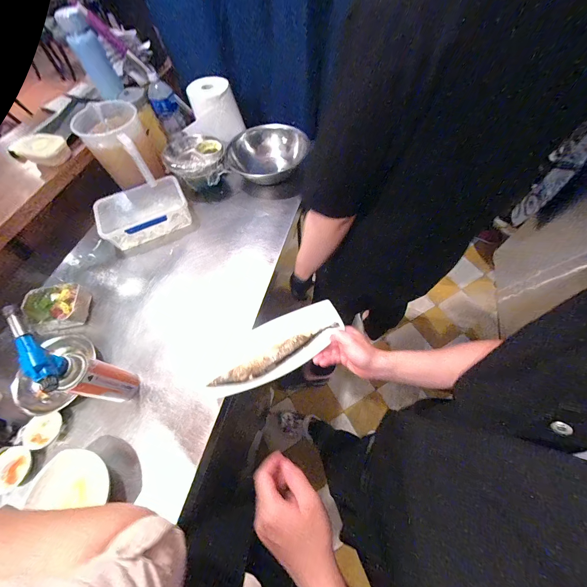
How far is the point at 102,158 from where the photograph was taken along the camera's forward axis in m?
0.694

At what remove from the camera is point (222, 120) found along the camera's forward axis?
2.713ft

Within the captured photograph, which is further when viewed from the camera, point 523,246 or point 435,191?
point 523,246

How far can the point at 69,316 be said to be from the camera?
1.996ft

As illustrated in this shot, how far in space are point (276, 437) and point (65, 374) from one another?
925mm

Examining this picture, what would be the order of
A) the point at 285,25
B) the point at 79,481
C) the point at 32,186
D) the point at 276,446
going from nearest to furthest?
the point at 79,481
the point at 285,25
the point at 32,186
the point at 276,446

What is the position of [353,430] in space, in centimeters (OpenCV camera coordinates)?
(27.7, 63.1, 118.7)

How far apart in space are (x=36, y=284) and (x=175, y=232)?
0.396 metres

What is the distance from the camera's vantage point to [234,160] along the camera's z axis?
81.1cm

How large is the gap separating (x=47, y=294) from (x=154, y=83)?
29.09 inches

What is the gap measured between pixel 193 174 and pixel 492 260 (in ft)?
5.157

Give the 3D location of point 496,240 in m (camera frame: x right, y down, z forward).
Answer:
(1.098, -0.287, 1.391)

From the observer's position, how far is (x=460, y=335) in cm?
135.5

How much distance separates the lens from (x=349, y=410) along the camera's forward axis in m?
1.217

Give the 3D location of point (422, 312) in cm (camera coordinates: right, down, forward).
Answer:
(70.7, 10.6, 141.1)

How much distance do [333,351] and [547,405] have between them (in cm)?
29.2

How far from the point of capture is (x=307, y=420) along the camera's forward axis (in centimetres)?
111.8

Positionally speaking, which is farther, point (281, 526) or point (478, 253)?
point (478, 253)

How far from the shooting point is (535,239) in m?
1.357

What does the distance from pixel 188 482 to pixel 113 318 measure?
1.434 feet

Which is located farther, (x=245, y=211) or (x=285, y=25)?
(x=245, y=211)

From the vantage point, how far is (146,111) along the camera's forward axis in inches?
30.03

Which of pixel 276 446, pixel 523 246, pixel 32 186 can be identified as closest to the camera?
pixel 32 186
